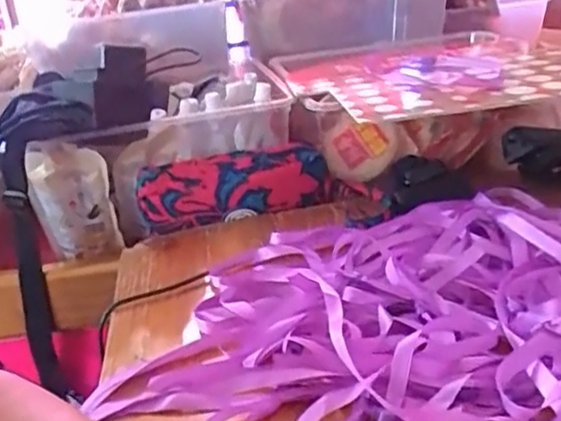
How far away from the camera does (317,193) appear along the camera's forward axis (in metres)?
0.621

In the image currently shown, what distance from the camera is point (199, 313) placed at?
0.440 metres

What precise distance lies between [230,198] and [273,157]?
5.7 centimetres

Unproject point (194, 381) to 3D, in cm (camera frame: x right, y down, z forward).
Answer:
(-5.3, 10.5, 38.9)

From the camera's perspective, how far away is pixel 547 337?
0.334 meters

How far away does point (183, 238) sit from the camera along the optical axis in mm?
584

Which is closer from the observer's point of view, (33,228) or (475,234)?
(475,234)

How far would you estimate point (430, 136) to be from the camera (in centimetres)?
65.3

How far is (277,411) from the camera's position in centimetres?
35.5

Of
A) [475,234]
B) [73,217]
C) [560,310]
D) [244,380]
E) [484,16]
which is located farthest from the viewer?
[484,16]

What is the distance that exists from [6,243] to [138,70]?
24.3 centimetres

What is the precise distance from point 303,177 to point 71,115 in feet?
0.770

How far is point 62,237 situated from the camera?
65.5 centimetres

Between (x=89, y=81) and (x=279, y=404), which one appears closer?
(x=279, y=404)

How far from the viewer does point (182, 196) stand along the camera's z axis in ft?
1.909

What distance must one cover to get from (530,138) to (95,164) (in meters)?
0.424

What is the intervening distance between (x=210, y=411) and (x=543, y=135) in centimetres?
41.5

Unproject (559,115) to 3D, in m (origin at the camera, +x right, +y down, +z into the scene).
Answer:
(0.312, -0.106, 0.708)

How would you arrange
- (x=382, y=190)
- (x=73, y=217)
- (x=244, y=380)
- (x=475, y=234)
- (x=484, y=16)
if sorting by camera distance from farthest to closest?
1. (x=484, y=16)
2. (x=73, y=217)
3. (x=382, y=190)
4. (x=475, y=234)
5. (x=244, y=380)

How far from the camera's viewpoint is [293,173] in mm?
607

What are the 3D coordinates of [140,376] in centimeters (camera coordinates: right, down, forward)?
(-9.0, 10.6, 40.4)

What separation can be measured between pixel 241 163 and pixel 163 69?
259 mm

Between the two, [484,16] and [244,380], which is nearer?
[244,380]
